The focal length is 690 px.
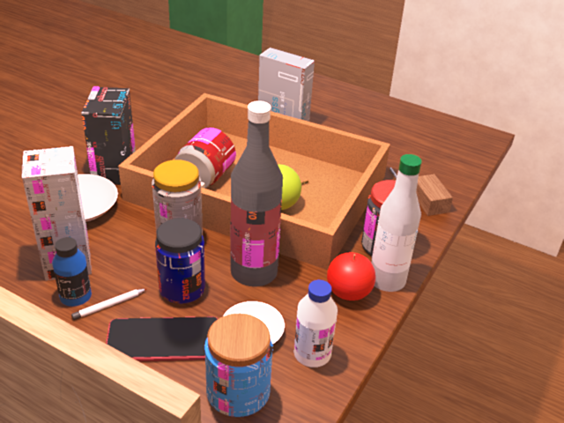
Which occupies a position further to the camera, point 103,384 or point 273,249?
point 273,249

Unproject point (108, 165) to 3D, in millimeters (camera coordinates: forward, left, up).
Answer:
(1246, 314, 84)

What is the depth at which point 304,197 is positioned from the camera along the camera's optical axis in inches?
49.82

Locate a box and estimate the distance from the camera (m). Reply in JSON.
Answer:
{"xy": [55, 203], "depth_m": 0.985}

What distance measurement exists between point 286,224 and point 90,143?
0.393 m

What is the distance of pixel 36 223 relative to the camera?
3.275 feet

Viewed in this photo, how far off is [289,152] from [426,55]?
109.8cm

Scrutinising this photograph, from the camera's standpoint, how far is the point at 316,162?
135.9 cm

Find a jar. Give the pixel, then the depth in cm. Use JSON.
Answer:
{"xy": [238, 364], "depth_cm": 82.6}

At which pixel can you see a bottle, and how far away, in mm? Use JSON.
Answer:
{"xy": [256, 204], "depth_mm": 980}

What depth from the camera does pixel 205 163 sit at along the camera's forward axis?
1.214 m

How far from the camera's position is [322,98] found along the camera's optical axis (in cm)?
157.2

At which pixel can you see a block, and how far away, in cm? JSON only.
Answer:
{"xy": [433, 196], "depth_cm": 123.3}

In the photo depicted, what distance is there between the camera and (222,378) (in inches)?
33.20

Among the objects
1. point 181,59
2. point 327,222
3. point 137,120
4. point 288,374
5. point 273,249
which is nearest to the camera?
point 288,374

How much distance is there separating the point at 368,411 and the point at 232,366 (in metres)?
1.166

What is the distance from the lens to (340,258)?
104.7 cm

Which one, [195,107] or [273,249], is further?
[195,107]

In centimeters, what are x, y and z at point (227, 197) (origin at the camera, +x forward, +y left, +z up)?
(113.5, 9.0, 2.3)

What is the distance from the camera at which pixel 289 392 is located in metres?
0.926

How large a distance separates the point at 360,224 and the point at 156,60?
0.755 meters
